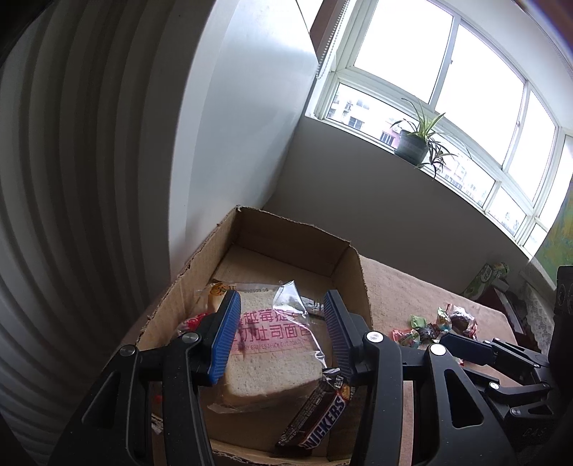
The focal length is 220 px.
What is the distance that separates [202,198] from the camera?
25.8 centimetres

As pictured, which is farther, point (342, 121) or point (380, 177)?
point (342, 121)

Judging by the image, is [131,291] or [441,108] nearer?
[131,291]

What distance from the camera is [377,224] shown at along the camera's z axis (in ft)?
2.696

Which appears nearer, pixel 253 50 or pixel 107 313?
pixel 253 50

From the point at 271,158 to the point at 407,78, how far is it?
1.354 m

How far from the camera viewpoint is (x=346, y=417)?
0.431ft

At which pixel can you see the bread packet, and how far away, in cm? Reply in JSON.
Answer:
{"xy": [275, 351], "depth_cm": 15.7}

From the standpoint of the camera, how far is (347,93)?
1.216 meters

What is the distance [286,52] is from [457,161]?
1675 millimetres

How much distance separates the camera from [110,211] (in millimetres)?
196

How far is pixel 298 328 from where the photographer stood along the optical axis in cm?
17.9

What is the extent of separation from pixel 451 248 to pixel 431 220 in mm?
200

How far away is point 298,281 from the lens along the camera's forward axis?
0.290m

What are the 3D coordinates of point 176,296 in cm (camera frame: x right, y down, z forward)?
(-8.4, 4.6, 15.7)

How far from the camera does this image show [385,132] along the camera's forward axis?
4.245 feet

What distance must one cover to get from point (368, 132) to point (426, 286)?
4.246 ft

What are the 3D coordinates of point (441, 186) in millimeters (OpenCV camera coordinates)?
(620, -202, 682)
